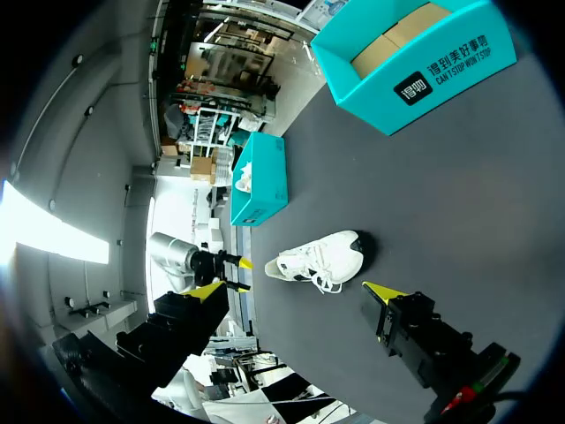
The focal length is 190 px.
In the actual world, point column 333, row 116 is how far from the shoe located at column 322, row 256? No need to be exact.
380 millimetres

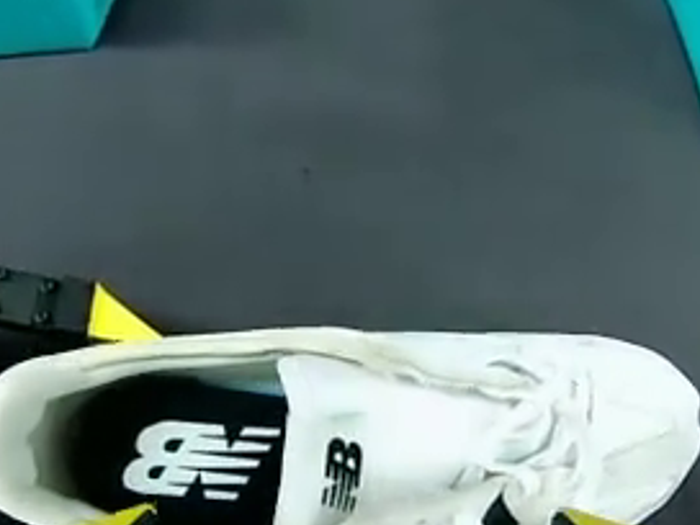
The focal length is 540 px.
In the actual world, point column 111, row 245 is how far from the insole located at column 204, row 456? No need to be exact.
117 millimetres

